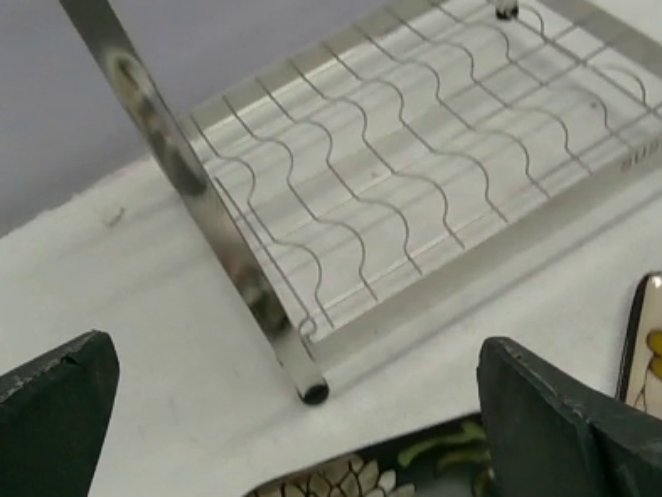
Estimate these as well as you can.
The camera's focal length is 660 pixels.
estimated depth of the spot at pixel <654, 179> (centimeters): 54.6
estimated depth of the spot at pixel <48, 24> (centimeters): 59.1
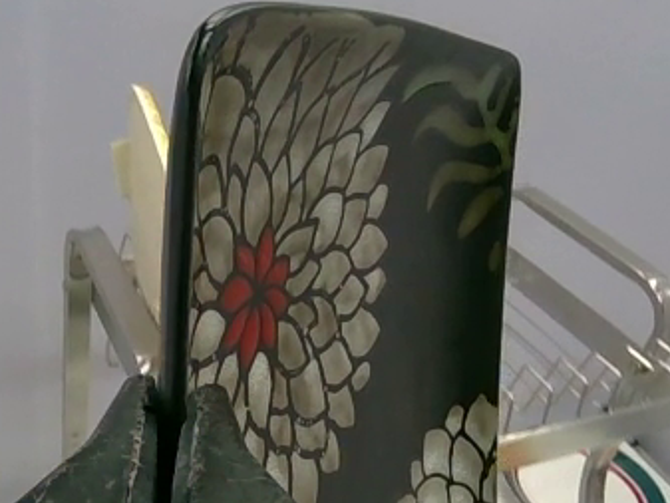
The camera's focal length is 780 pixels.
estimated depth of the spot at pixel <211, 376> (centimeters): 14.9
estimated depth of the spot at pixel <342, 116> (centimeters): 17.8
